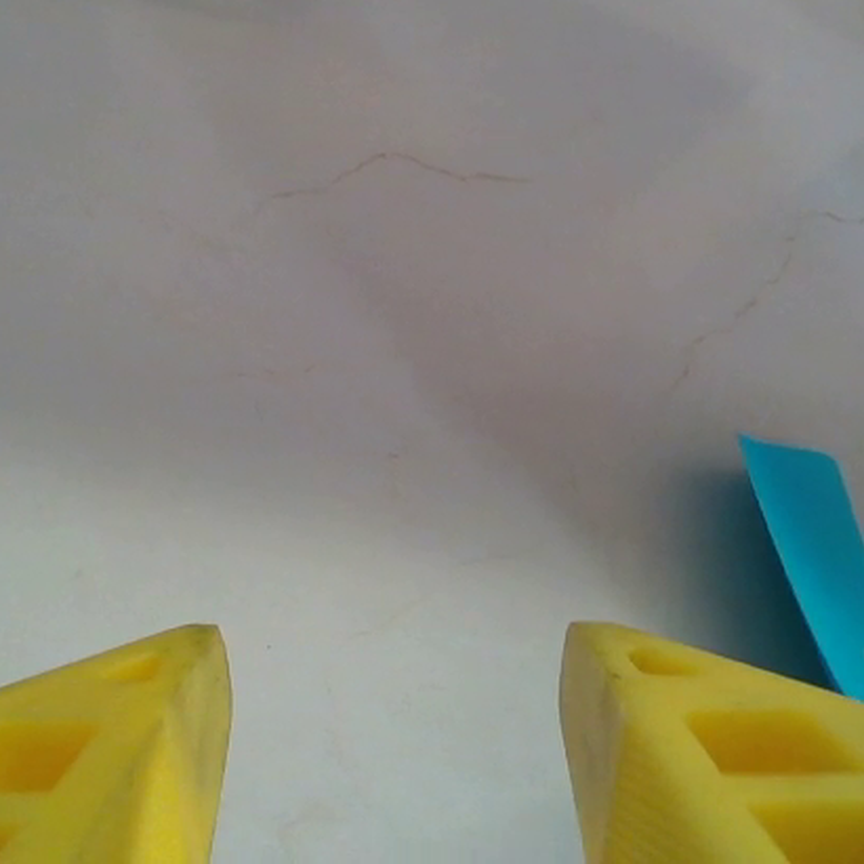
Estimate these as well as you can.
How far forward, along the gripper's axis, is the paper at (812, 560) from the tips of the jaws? 7.1 in
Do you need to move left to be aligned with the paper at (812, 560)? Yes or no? No
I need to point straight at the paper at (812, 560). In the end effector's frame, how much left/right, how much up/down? Right 6.3 in; down 5.2 in
